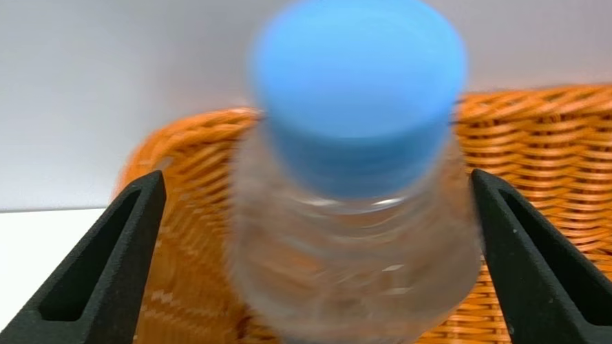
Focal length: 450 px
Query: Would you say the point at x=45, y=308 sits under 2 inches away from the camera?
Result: no
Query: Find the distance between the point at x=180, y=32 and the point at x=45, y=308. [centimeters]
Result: 11.6 centimeters
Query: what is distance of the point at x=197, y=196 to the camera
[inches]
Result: 8.0 inches
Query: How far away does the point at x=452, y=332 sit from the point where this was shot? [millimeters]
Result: 214 millimeters
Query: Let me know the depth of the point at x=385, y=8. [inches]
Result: 6.1 inches
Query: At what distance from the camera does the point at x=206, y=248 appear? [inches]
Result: 8.3 inches
